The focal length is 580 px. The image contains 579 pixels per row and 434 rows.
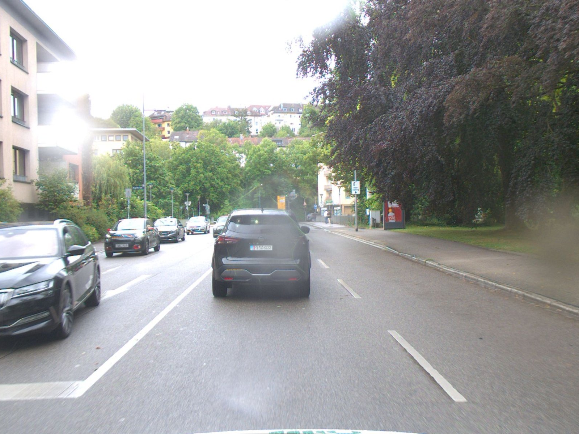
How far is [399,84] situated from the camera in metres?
27.4

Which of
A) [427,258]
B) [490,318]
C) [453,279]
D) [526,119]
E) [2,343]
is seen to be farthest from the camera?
[526,119]

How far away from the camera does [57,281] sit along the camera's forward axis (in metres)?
7.42

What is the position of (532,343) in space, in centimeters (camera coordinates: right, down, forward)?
(298, 147, 721)

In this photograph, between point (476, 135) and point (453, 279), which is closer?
point (453, 279)

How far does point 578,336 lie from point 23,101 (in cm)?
2988

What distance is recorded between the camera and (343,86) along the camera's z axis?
3115cm

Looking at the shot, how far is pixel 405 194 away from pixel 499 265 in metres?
19.9

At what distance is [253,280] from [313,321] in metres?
1.75

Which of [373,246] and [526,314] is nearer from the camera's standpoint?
[526,314]

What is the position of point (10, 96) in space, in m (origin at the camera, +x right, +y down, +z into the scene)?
(-13.43, -5.54, 27.98)

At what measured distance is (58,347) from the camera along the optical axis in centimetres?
696

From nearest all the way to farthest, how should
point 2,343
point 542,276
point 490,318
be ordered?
1. point 2,343
2. point 490,318
3. point 542,276

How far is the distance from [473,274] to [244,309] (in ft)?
22.9

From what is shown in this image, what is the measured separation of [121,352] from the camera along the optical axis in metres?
6.50

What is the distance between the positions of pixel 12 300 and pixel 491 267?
12.0 metres

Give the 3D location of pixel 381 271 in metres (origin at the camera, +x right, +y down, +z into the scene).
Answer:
(2.48, 1.39, 15.77)

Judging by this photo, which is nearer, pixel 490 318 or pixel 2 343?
pixel 2 343

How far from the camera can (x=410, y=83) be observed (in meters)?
22.9

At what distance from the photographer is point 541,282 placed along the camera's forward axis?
12205 mm

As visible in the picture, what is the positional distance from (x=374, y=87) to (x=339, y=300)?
16345mm

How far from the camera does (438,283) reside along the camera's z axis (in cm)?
1326

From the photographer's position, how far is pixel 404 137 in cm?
2130
